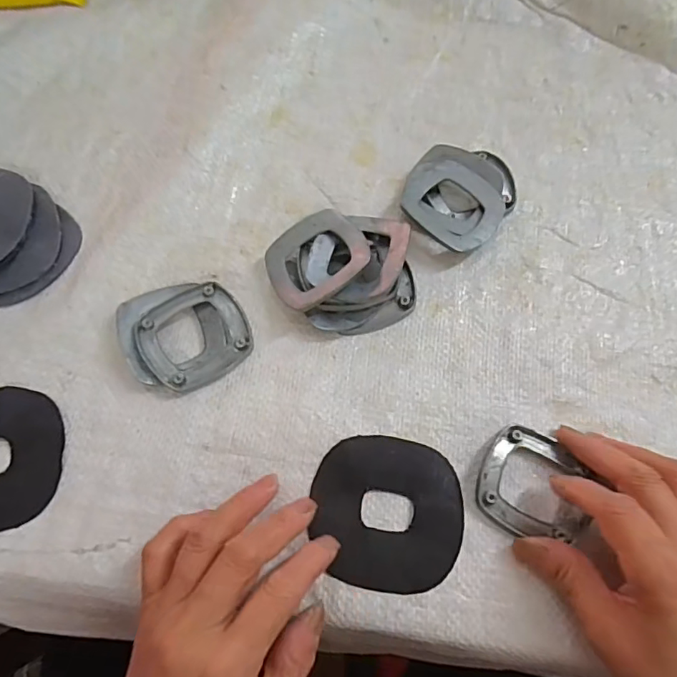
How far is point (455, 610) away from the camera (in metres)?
0.27

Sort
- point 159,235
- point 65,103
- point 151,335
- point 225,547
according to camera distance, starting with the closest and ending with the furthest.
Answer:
point 225,547, point 151,335, point 159,235, point 65,103

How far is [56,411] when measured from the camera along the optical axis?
11.61 inches

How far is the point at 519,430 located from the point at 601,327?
3.70 inches

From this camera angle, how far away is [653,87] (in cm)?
40.8

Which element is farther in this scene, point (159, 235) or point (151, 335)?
point (159, 235)

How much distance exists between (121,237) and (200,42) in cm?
17.9

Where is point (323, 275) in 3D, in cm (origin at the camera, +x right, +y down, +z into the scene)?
(-0.9, -3.8, 31.1)

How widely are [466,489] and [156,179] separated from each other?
279 mm

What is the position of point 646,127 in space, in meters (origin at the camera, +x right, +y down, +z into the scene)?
(0.233, -0.160, 0.394)

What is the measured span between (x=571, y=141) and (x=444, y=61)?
0.12m

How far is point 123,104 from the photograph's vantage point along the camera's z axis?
0.38 m

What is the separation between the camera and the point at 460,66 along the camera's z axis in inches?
16.01

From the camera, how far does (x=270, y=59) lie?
0.39 meters

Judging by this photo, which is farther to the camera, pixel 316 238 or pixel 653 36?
pixel 653 36

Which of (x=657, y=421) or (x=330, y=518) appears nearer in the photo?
(x=330, y=518)

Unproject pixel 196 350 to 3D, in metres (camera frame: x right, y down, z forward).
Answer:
(-0.086, 0.007, 0.315)

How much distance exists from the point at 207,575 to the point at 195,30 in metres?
0.39

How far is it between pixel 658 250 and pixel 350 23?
28.9 cm

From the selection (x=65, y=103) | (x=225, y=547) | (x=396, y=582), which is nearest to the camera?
(x=225, y=547)

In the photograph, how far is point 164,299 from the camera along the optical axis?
31.6 cm

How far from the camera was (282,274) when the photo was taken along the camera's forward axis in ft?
1.05

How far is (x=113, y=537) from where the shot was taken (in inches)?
10.66
